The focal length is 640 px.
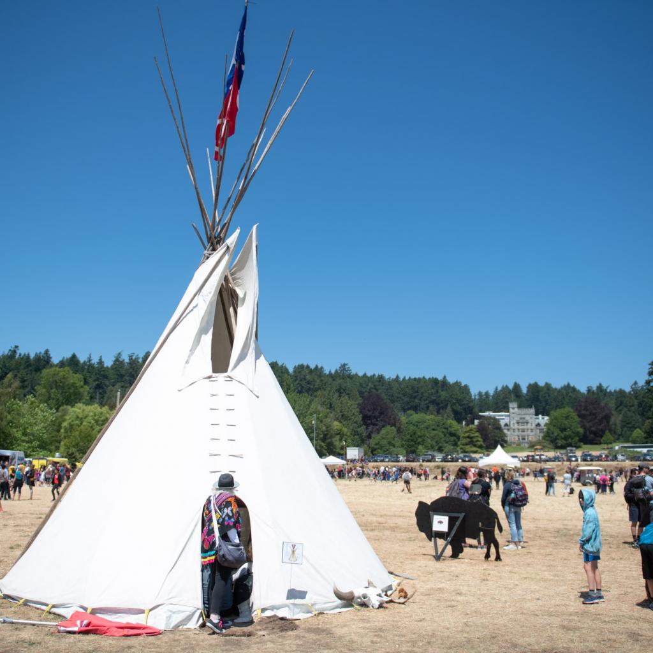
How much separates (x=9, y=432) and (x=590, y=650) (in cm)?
7380

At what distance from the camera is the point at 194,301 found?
1030 centimetres

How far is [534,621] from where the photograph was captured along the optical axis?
810 cm

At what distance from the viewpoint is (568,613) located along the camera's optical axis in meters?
8.55

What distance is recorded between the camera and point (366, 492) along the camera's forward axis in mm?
39281

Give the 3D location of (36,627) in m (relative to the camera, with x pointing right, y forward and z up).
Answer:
(-3.29, 7.26, -3.41)

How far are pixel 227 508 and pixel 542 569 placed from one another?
7.64 m

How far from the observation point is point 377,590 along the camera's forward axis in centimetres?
886

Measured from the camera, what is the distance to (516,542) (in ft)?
50.3

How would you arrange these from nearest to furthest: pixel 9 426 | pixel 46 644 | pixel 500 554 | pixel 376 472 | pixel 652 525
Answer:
pixel 46 644
pixel 652 525
pixel 500 554
pixel 376 472
pixel 9 426

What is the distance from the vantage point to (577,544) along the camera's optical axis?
16.1 m

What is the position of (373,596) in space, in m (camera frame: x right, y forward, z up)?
(0.63, 8.59, -3.62)

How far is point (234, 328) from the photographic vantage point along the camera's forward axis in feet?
36.4

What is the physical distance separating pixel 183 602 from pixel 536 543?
11516 mm

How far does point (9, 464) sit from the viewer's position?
4394 centimetres

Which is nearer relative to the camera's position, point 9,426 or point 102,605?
point 102,605

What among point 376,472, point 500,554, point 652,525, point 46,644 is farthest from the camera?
point 376,472

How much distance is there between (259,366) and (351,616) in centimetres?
400

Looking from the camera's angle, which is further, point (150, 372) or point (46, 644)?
point (150, 372)

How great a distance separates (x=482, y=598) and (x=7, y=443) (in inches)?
2832

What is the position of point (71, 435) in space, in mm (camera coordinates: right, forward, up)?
(-28393, 71375, -12189)

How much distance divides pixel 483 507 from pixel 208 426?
702 centimetres

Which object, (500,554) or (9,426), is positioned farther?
(9,426)
